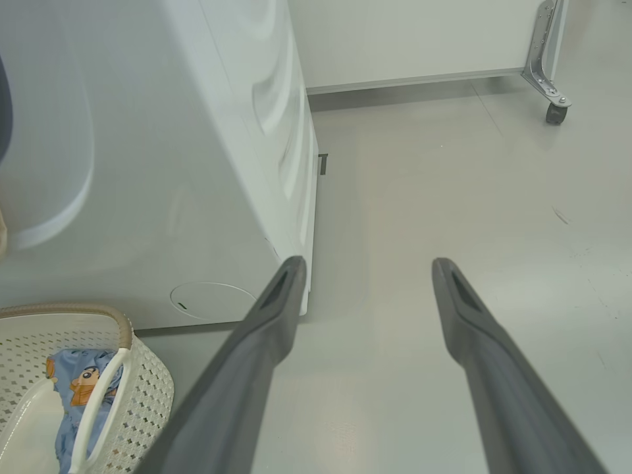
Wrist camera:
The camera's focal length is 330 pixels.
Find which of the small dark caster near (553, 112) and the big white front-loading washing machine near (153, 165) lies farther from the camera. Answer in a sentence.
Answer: Between the big white front-loading washing machine near (153, 165) and the small dark caster near (553, 112), the one that lies farther from the camera is the small dark caster.
